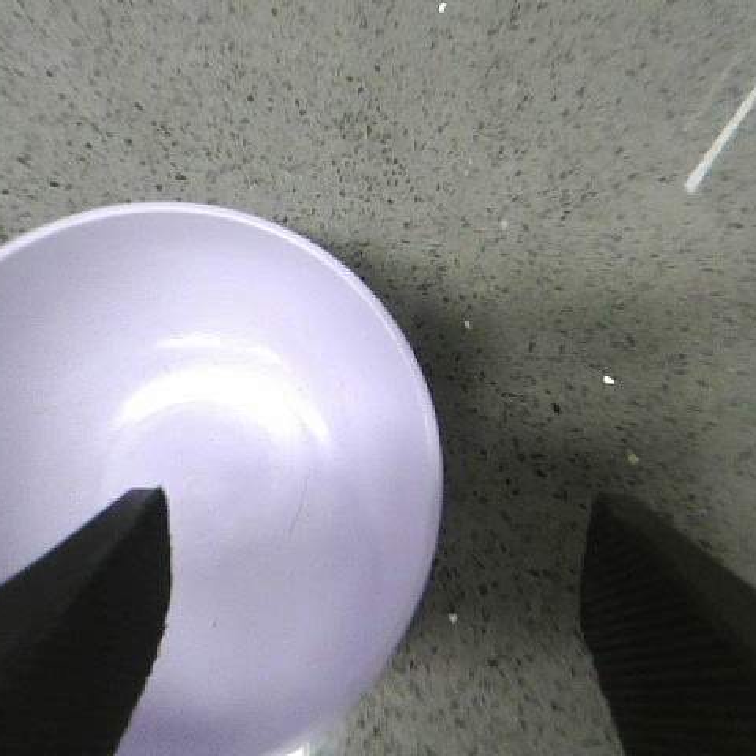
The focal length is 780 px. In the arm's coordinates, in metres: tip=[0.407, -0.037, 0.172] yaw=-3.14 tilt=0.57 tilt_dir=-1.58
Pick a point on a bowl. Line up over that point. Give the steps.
Bowl: at (180, 347)
Spot straight below the gripper: (374, 534)
Error right in the picture ≈ -0.057 m
Error up in the picture ≈ 0.051 m
Picture right, in the arm's axes = (cos(yaw), sin(yaw)) = (cos(-3.14), sin(-3.14)) = (-1.000, -0.002)
Picture up, in the arm's axes = (-sin(yaw), cos(yaw)) = (0.002, -1.000)
Move = error right * picture right + error up * picture up = -0.057 * (-1.000, -0.002) + 0.051 * (0.002, -1.000) = (0.057, -0.051) m
New position = tip + move = (0.407, -0.037) + (0.057, -0.051) = (0.464, -0.088) m
Length of the move = sqrt(0.057^2 + (-0.051)^2) = 0.076 m
Lined up already (within 0.02 m)? 0.076 >= 0.02, so no
